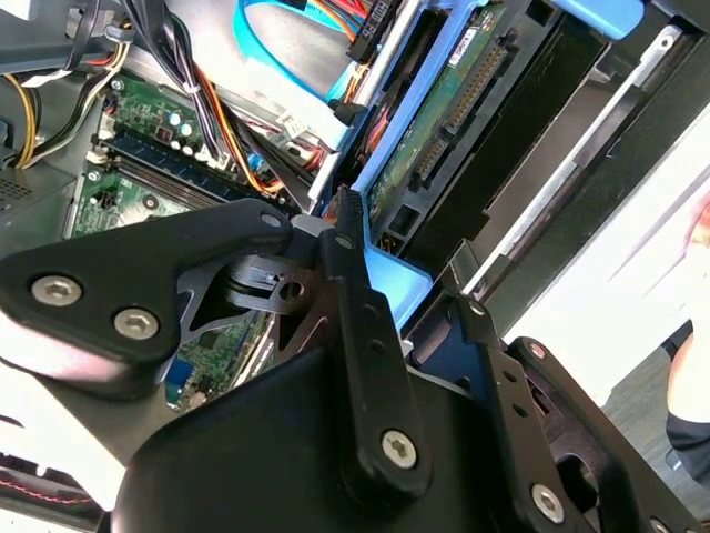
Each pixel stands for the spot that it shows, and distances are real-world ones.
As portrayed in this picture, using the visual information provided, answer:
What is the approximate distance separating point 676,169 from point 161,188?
0.391 m

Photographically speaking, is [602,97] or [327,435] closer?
[327,435]

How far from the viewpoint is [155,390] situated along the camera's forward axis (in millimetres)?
68

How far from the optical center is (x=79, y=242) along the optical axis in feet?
0.242

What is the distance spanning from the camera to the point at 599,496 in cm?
8.7

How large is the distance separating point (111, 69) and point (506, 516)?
1.058ft

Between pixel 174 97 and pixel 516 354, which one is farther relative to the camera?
pixel 174 97

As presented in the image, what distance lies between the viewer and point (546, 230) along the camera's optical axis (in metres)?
0.172

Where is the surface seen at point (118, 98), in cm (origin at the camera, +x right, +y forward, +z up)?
(-16.3, 30.1, 11.5)

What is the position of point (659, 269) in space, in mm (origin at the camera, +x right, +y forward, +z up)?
(265, 376, -5)

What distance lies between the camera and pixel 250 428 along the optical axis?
6.2cm

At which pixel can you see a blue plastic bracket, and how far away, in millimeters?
[395, 288], 130 millimeters

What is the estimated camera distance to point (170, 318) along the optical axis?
7.0cm

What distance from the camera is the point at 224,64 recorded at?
0.999 feet

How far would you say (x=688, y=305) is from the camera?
390mm

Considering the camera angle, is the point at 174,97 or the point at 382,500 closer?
the point at 382,500

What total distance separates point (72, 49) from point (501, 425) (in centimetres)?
27.1

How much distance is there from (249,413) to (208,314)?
41 millimetres
